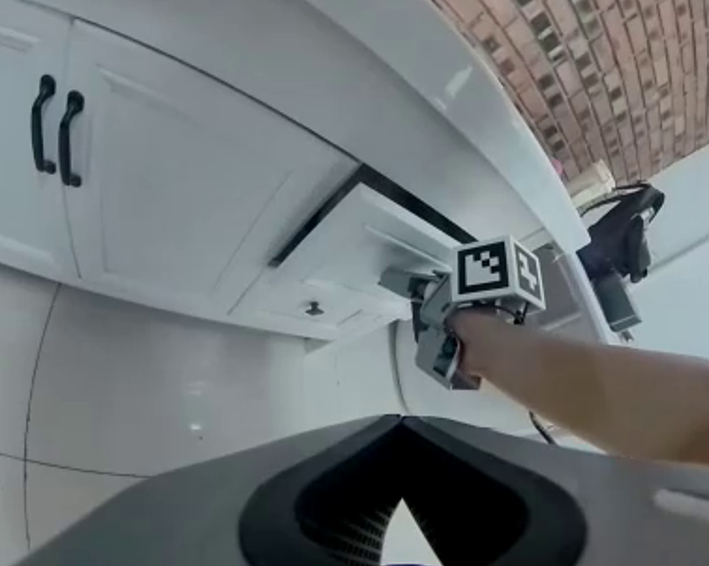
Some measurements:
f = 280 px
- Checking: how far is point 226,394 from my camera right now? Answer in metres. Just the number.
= 0.670
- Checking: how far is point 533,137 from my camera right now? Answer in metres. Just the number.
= 0.231
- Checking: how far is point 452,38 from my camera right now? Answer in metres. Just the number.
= 0.154
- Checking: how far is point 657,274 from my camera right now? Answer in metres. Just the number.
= 0.796
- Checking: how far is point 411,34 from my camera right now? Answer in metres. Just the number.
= 0.154
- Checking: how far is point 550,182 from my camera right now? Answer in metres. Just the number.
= 0.278
